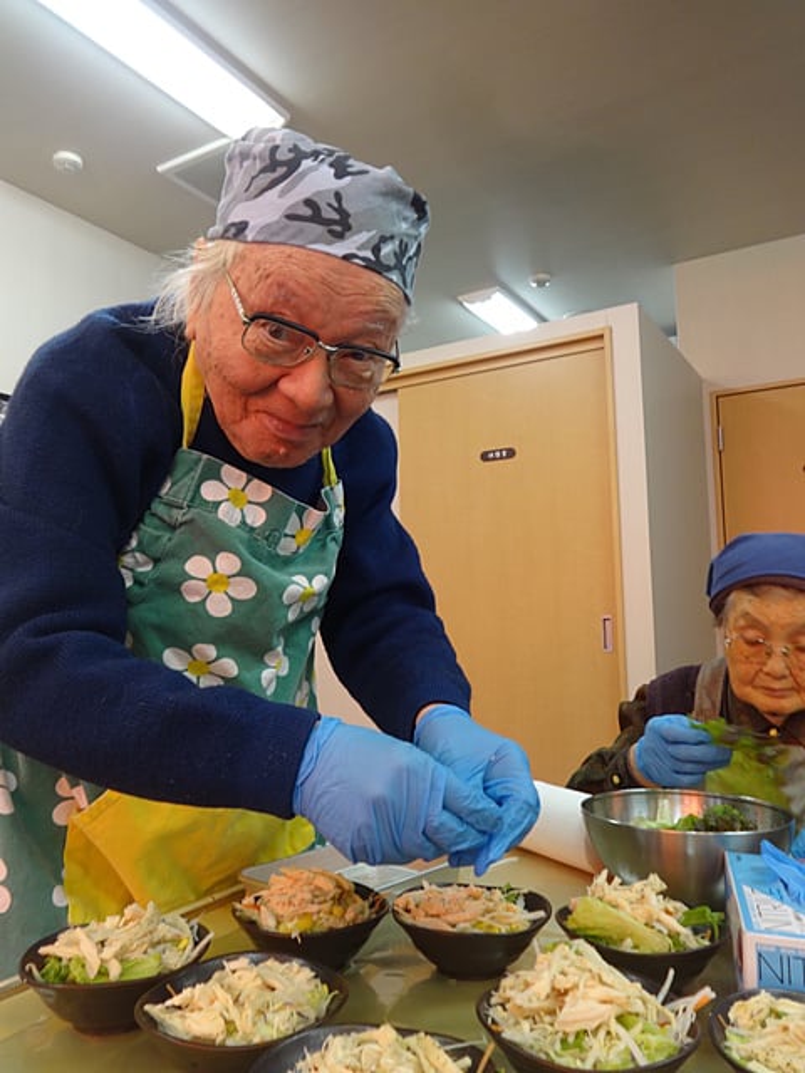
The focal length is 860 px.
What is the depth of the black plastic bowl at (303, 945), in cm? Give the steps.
Opposite edges: (244, 932), (387, 907)
True span ≈ 14.7 cm
Span in pixels = √((387 - 244)² + (932 - 907)²) = 145 px
Distance from the camera = focal length · true span / span in pixels = 860 · 14.7 / 145 = 87.2 cm
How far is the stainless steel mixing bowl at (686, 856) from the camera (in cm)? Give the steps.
Opposite edges: (581, 809), (792, 840)
True span ≈ 24.7 cm
Span in pixels = √((792 - 581)² + (840 - 809)²) = 213 px
Distance from the camera = focal length · true span / span in pixels = 860 · 24.7 / 213 = 99.7 cm
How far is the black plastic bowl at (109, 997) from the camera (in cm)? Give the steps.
Opposite edges: (21, 969), (210, 945)
True span ≈ 16.2 cm
Span in pixels = √((210 - 21)² + (969 - 945)²) = 191 px
Distance from the camera = focal length · true span / span in pixels = 860 · 16.2 / 191 = 72.9 cm
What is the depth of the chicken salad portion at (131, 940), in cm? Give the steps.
Opposite edges: (32, 975), (206, 930)
True span ≈ 17.0 cm
Span in pixels = √((206 - 32)² + (975 - 930)²) = 180 px
Distance from the camera = focal length · true span / span in pixels = 860 · 17.0 / 180 = 81.2 cm
